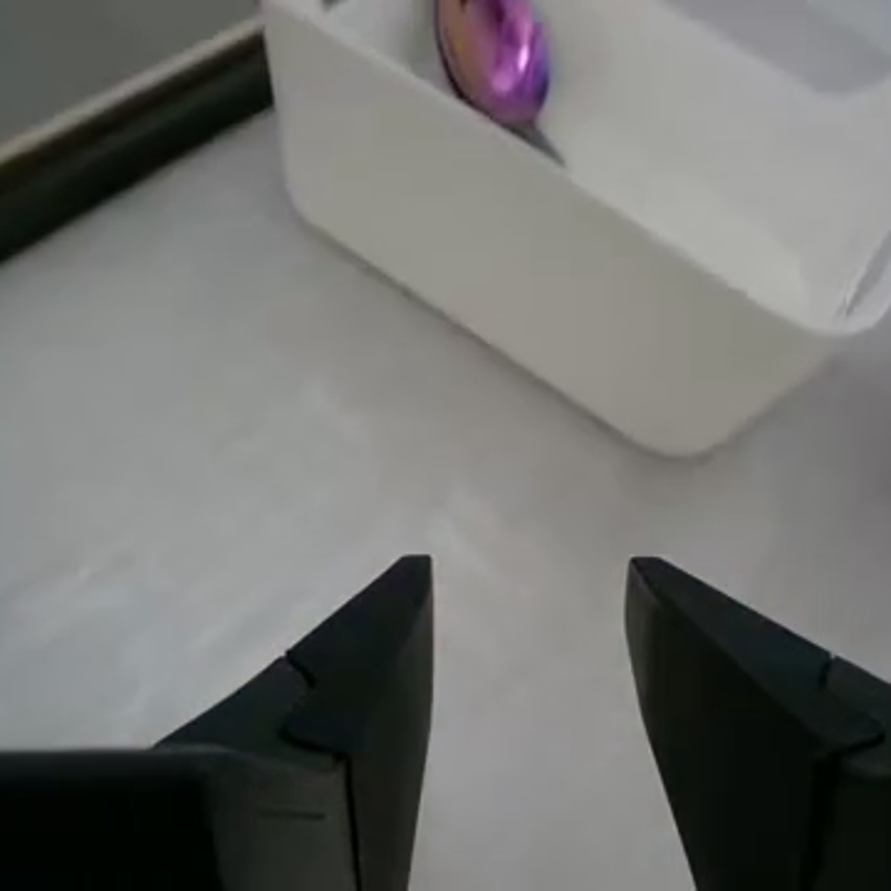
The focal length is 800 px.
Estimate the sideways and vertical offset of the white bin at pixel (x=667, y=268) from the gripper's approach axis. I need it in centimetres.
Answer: right 4.1 centimetres / up 3.1 centimetres
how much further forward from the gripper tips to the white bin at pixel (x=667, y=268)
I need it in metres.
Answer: about 0.103 metres
